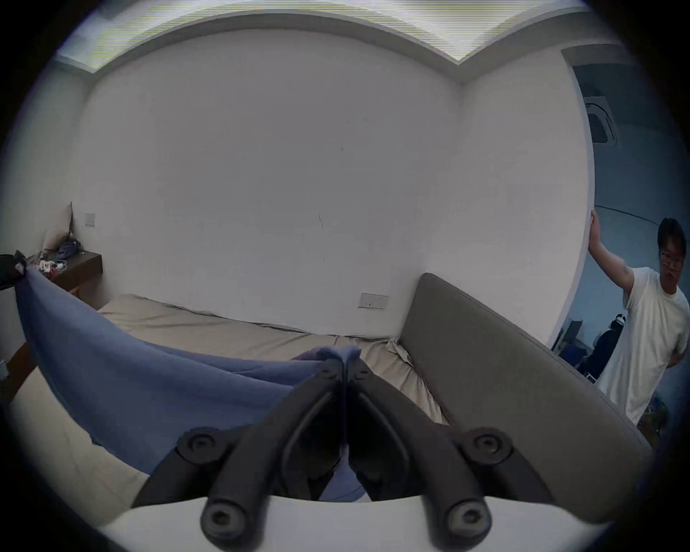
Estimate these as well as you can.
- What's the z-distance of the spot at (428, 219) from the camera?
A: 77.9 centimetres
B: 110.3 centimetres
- B: 110.3 centimetres
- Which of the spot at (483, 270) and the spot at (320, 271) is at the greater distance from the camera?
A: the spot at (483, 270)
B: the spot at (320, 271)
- B: the spot at (320, 271)
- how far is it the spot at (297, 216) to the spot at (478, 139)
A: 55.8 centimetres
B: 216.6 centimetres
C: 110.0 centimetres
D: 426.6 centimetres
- C: 110.0 centimetres
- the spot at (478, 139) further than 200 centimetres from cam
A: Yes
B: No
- B: No
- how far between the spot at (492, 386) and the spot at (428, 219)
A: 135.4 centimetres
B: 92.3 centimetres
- B: 92.3 centimetres
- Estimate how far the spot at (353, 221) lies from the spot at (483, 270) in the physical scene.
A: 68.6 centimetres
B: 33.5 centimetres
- A: 68.6 centimetres
